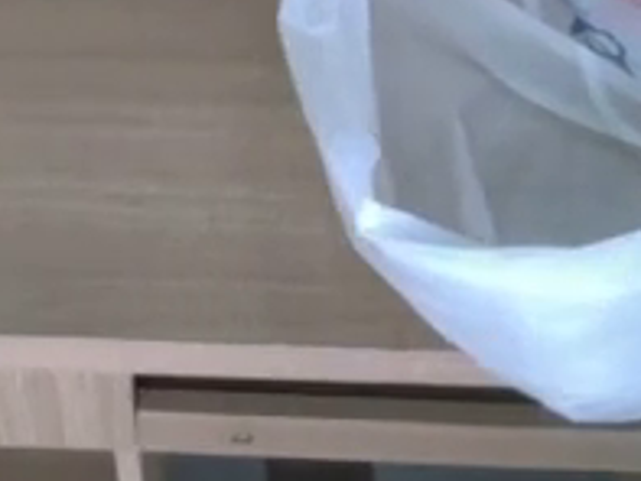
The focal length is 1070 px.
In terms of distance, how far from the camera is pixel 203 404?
53.9 centimetres

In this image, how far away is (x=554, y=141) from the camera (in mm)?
534

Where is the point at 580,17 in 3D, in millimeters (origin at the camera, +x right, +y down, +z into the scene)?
(131, -114, 591)

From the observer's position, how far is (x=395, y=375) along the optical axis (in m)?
0.480

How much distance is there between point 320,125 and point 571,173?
0.533 ft

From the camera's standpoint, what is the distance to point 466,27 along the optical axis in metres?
0.565

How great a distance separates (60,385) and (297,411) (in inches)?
4.71

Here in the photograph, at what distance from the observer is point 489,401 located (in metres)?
0.555

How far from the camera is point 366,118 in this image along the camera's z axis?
41.5 centimetres

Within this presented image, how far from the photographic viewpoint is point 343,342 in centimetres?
46.1

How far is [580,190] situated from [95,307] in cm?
22.7

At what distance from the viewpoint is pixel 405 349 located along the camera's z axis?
463 millimetres

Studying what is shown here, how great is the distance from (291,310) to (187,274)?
48 millimetres

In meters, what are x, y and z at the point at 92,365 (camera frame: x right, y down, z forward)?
(-0.098, 0.054, 0.455)

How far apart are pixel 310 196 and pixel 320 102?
9.5 cm

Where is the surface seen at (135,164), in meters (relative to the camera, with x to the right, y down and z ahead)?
(-0.088, -0.035, 0.503)

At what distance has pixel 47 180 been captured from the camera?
19.33 inches
